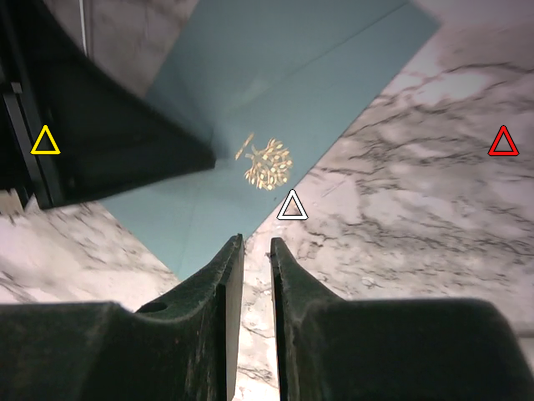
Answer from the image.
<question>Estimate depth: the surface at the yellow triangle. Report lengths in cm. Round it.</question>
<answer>13 cm.</answer>
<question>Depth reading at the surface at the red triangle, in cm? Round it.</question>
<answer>16 cm.</answer>
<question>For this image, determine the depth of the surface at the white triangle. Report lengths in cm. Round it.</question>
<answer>20 cm.</answer>
